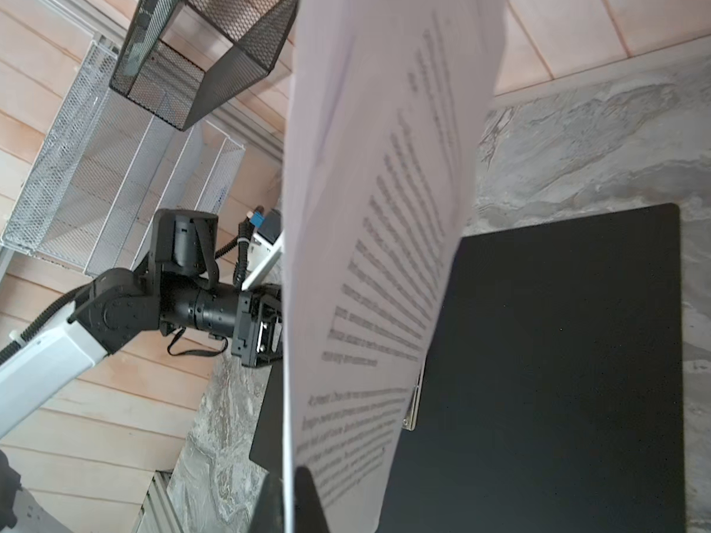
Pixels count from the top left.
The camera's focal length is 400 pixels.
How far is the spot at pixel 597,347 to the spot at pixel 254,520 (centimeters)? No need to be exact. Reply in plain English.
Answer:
The direct distance between the spot at pixel 597,347 and the spot at pixel 254,520 works out to 34 centimeters.
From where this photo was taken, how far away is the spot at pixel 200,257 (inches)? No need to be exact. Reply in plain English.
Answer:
The depth of the spot at pixel 200,257 is 16 inches.
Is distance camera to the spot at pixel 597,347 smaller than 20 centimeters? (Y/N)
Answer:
N.
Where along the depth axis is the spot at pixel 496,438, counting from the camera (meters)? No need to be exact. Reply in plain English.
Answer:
The spot at pixel 496,438 appears at a camera distance of 0.37 meters.
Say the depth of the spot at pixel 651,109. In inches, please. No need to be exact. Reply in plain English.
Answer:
The spot at pixel 651,109 has a depth from the camera of 16 inches.
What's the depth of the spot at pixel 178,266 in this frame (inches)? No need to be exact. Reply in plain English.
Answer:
Along the camera's viewing axis, the spot at pixel 178,266 is 16 inches out.
